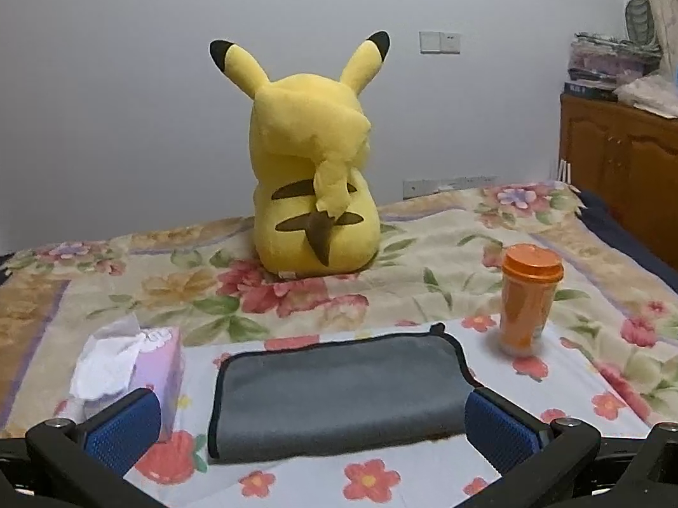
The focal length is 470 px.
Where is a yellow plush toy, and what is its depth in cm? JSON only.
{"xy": [316, 214], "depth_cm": 78.7}
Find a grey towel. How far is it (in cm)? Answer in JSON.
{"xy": [327, 398], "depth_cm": 51.7}
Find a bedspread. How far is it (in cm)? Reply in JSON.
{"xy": [200, 280], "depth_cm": 89.1}
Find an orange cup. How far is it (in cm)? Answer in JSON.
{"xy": [532, 272], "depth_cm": 52.4}
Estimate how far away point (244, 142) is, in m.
1.747
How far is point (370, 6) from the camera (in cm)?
157.1
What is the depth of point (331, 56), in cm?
164.4
